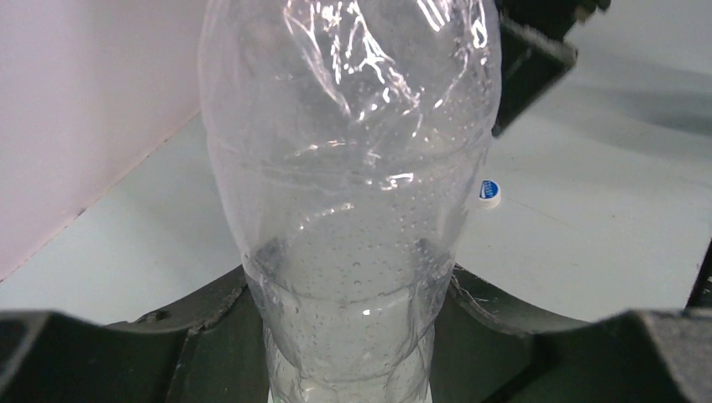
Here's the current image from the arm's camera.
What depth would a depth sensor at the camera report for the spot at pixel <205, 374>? 67 mm
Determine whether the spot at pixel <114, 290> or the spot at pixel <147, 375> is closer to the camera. the spot at pixel <147, 375>
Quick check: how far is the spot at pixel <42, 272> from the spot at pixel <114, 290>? 155 mm
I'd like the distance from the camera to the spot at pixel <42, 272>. 514 mm
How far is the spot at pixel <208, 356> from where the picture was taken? 69 mm
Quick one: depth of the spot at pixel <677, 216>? 329 mm
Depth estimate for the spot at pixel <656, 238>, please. 322 mm
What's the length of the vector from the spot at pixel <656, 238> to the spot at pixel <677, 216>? 33 mm
